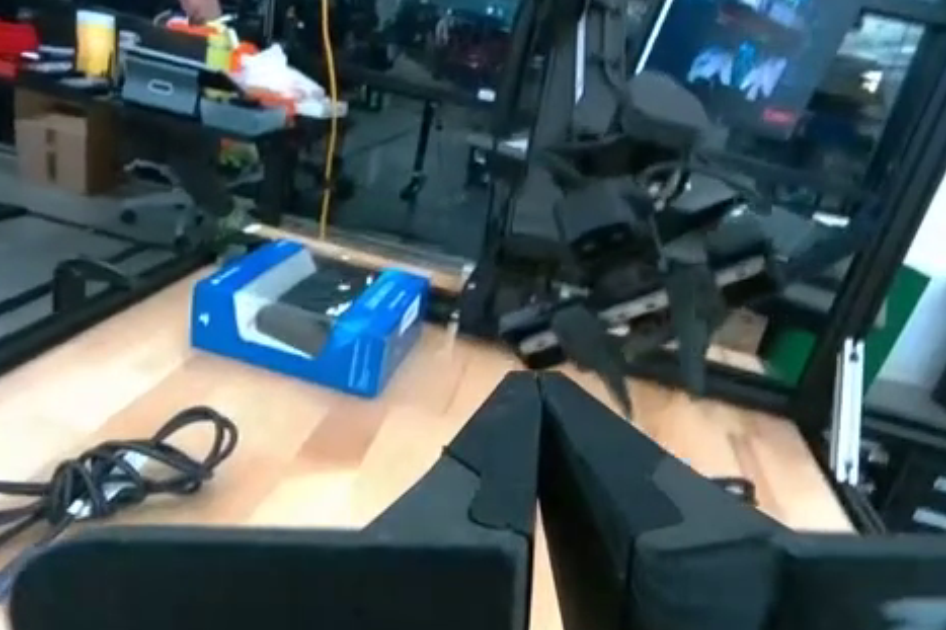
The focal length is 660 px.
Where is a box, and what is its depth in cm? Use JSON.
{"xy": [65, 134], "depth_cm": 329.1}
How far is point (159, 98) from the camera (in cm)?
195.9
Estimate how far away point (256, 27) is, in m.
3.06
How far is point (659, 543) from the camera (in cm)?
5.5
